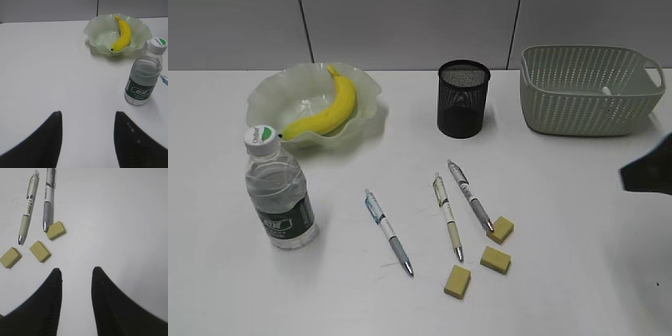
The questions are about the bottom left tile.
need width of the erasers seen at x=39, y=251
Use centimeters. 2.2
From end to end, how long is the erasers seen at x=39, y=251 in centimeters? 3.3
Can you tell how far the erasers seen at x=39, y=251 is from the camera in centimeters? 27.9
